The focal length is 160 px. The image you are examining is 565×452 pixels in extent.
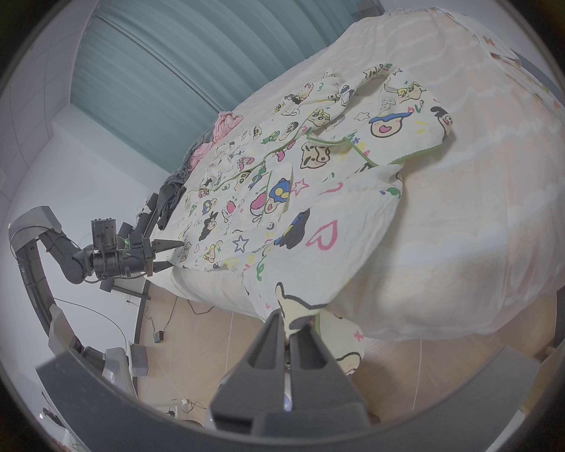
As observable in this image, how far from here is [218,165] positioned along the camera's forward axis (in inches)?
17.49

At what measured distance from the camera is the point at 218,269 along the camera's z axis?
0.22 metres

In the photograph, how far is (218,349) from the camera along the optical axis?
0.68 metres

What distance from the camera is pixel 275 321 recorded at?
6.9 cm

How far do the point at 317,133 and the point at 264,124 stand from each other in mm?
224

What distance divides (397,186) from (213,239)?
0.881 feet

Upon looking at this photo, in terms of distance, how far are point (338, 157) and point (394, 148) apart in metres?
0.07

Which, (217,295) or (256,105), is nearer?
(217,295)

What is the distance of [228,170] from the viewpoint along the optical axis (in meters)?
0.35

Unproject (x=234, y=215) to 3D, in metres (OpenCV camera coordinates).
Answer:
(-0.075, -0.016, 0.239)

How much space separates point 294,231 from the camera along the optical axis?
0.11 m

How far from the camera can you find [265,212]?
19.9 cm

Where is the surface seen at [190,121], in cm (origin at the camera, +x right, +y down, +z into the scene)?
(-110.0, -124.5, 149.8)

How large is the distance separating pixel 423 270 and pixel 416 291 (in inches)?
0.58

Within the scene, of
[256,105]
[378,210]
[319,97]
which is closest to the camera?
[378,210]

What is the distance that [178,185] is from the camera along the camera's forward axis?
78.2 cm

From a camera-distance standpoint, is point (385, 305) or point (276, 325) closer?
point (276, 325)

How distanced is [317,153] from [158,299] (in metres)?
2.23

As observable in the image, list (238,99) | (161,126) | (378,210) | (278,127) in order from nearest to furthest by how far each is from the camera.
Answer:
(378,210) < (278,127) < (238,99) < (161,126)

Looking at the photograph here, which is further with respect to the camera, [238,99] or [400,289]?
[238,99]

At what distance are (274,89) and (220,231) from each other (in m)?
0.80

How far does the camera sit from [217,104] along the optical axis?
1344 mm

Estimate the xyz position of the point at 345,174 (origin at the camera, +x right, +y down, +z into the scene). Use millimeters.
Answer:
(59, -47, 135)
